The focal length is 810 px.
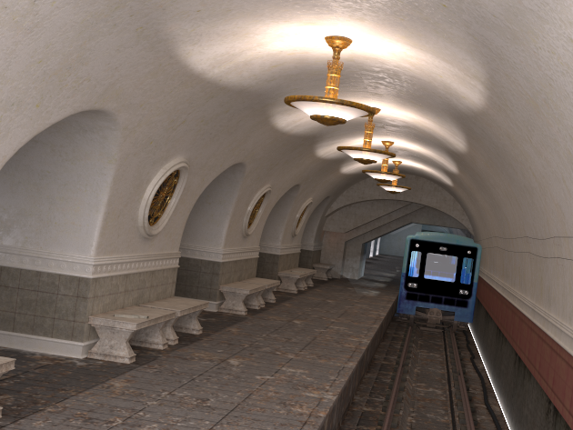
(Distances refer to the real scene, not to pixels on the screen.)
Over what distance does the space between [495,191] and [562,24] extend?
9.64 meters

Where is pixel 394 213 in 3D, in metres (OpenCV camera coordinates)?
(3.95, -0.07, 29.34)

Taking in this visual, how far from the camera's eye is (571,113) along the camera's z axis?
5.81 meters

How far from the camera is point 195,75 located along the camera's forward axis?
9241 mm

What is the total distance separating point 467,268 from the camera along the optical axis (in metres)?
22.3

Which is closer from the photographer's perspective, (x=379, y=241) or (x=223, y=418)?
(x=223, y=418)

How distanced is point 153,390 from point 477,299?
1891cm

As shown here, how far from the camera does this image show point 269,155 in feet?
50.6

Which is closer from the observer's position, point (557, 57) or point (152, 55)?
point (557, 57)

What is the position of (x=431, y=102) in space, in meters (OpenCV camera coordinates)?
(2.01, -1.56, 11.06)

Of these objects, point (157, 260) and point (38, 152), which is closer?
point (38, 152)

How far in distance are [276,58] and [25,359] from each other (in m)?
4.54

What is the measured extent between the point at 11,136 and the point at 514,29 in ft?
14.4

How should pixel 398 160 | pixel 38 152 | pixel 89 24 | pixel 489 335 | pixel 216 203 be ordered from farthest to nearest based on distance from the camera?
pixel 398 160, pixel 489 335, pixel 216 203, pixel 38 152, pixel 89 24

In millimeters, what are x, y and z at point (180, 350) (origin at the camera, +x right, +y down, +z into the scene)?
(-1447, 1862, 11224)

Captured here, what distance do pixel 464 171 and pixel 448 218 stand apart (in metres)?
13.3

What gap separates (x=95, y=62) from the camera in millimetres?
7458

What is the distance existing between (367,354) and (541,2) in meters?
10.2

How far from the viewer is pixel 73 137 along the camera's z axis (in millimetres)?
9413

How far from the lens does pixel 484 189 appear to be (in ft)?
51.6

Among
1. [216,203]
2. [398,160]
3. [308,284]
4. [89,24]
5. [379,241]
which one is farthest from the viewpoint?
[379,241]

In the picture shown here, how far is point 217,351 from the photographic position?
1149 cm

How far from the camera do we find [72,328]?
32.7 feet
